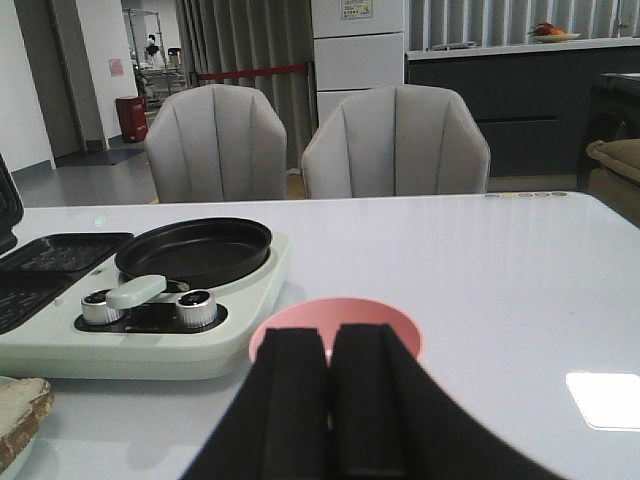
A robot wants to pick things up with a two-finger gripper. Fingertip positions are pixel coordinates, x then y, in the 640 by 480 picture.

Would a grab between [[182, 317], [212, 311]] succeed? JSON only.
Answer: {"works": false, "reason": "too_narrow"}

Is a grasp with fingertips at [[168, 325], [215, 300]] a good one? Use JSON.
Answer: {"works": true}

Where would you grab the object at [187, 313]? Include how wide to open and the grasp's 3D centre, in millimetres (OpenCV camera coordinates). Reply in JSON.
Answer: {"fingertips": [[164, 321], [229, 307]], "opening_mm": 54, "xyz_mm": [-101, 72, 415]}

